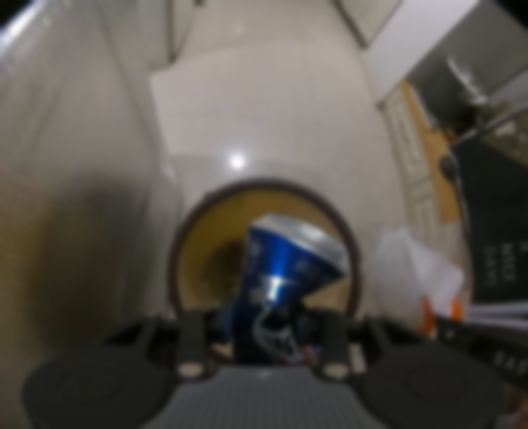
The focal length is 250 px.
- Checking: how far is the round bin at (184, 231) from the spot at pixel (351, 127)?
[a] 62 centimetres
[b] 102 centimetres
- b
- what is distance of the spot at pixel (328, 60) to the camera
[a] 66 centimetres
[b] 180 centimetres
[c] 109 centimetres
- c
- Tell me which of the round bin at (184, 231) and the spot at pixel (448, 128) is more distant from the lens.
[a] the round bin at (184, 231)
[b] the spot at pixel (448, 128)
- b
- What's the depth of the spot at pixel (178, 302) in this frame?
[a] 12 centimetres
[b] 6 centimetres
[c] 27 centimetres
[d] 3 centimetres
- c
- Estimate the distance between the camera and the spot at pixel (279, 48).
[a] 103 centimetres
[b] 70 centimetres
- a
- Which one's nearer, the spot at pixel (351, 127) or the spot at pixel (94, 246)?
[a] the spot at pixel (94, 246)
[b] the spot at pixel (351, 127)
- a
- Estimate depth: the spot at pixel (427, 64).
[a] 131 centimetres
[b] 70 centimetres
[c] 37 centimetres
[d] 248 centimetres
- b
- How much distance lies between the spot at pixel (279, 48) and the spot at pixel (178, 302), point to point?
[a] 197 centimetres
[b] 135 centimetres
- b
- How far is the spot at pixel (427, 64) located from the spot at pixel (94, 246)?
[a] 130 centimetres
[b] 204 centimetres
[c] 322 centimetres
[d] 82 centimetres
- a
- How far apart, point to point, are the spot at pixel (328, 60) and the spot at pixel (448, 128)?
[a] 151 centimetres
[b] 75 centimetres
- b
